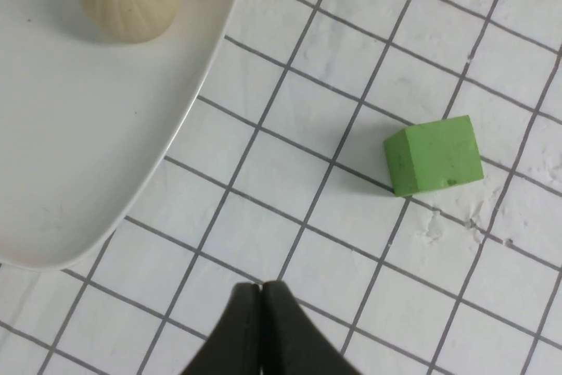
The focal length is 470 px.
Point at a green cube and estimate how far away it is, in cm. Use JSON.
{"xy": [435, 154], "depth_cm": 24.1}
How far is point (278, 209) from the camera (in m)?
0.272
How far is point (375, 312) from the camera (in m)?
0.265
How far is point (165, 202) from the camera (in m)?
0.271
